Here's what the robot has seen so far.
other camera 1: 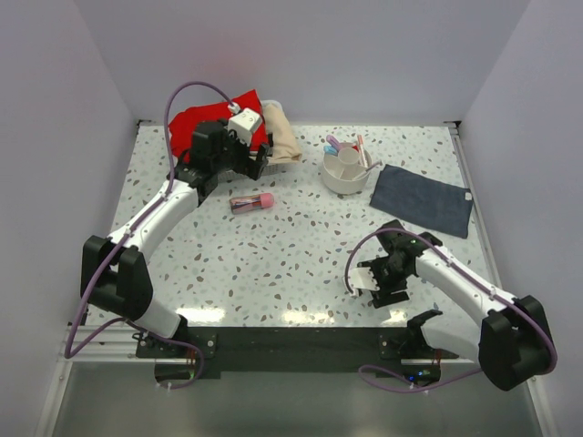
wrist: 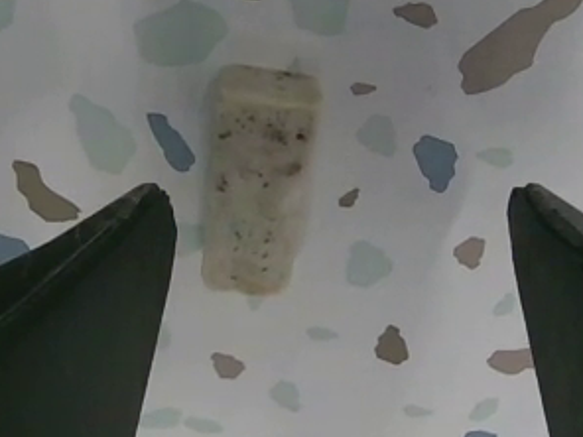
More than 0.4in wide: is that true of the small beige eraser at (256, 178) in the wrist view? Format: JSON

{"answer": true}

